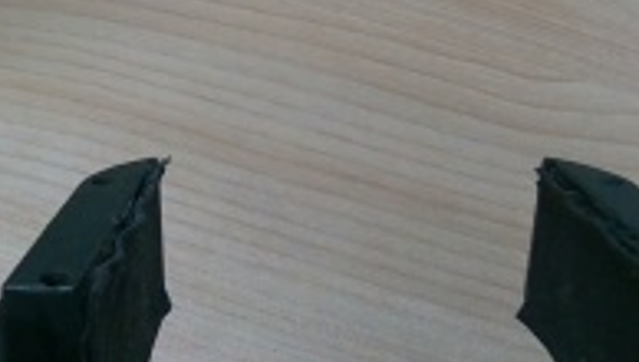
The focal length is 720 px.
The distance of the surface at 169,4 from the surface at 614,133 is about 12.7cm.
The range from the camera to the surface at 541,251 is 10.6cm.
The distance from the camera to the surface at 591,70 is 19.8cm.
